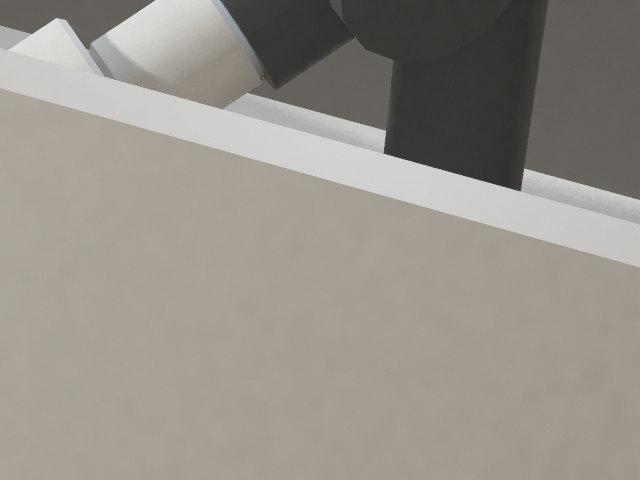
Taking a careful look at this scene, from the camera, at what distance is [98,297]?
672 millimetres

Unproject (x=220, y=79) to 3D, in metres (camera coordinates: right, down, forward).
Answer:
(-0.036, -0.059, 0.862)

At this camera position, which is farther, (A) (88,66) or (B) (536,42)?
(B) (536,42)

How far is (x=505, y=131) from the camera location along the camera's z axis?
920mm

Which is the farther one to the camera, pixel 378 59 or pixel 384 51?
pixel 378 59

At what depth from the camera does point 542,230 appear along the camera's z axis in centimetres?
61.3

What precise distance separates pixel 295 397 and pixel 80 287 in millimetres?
69

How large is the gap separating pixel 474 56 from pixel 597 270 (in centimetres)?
29.8

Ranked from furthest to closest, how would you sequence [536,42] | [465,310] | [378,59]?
[378,59] → [536,42] → [465,310]

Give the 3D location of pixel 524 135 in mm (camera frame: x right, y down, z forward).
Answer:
(81, -41, 932)

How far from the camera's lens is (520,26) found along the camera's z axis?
89.4 cm

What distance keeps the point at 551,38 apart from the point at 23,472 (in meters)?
2.977

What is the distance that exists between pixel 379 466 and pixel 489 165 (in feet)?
0.918

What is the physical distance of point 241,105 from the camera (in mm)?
1661

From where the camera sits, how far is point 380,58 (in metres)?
3.531

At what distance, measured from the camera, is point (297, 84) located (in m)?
3.442

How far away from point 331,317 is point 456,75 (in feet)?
0.894

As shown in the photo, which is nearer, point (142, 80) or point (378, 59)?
point (142, 80)

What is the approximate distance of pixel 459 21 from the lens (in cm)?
87.0

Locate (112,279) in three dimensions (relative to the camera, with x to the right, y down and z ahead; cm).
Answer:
(-5.9, 1.1, 66.7)

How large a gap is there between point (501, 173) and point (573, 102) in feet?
8.425

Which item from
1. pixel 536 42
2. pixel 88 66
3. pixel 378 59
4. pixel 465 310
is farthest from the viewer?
pixel 378 59

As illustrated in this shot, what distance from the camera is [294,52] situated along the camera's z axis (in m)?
0.863
